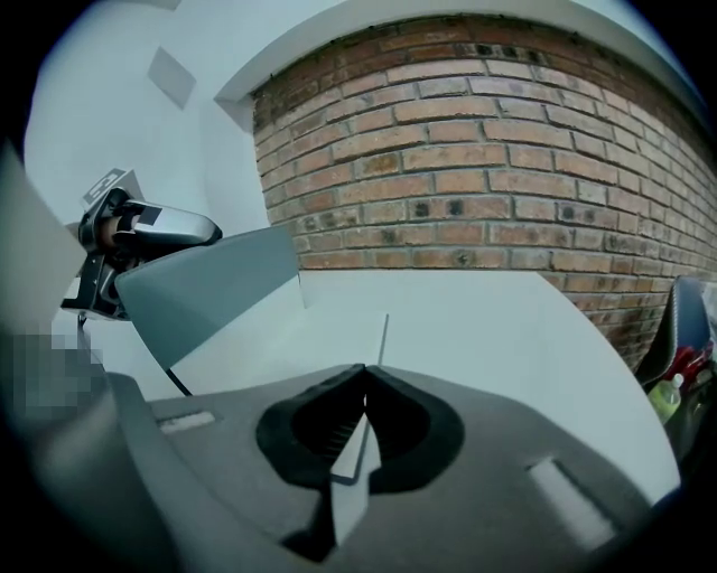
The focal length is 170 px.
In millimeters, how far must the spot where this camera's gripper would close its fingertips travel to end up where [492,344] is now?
188

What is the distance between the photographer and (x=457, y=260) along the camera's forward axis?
1.253ft

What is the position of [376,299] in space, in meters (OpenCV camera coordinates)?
(0.030, 0.031, 0.325)

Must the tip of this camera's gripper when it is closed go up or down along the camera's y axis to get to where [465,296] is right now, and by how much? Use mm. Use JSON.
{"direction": "up", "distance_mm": 30}

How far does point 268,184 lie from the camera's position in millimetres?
493

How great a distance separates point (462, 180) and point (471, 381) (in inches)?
15.06

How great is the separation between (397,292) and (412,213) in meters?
0.197

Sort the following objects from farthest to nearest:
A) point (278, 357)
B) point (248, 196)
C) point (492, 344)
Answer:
point (248, 196)
point (278, 357)
point (492, 344)

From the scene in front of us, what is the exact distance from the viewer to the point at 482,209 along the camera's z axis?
0.316m

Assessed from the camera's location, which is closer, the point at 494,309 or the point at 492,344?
the point at 492,344

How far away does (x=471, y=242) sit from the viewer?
0.353 m

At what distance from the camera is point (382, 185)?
14.86 inches

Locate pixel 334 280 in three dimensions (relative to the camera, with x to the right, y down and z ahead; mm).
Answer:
(-72, -8, 451)

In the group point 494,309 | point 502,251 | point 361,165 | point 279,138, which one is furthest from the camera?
point 279,138

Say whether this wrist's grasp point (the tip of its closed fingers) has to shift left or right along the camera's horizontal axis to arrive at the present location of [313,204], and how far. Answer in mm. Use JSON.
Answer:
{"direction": "left", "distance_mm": 135}

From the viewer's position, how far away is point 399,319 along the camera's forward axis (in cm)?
25.8

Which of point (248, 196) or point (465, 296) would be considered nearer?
point (465, 296)

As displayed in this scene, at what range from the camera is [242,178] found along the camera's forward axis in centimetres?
44.7

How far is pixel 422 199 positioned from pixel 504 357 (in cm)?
34.8

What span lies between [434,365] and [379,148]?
451 mm

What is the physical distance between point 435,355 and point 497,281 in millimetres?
260

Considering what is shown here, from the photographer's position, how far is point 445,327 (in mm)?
224

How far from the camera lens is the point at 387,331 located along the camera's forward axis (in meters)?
0.237

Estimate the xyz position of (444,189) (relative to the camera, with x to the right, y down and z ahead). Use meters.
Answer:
(0.186, -0.211, 0.332)

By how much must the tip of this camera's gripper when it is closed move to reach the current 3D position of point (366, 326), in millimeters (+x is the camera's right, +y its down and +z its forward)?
(15, 12, 147)

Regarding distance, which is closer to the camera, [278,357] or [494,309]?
[278,357]

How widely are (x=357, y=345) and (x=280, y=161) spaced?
1.900 feet
